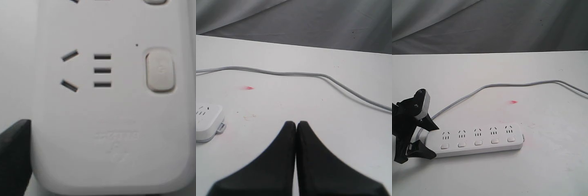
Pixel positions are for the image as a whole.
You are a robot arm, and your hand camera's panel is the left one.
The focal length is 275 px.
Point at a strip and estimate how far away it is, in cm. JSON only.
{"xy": [114, 121], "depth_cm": 10.3}
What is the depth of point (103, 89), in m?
0.106
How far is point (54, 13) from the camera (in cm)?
11.3
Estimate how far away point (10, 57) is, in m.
0.146
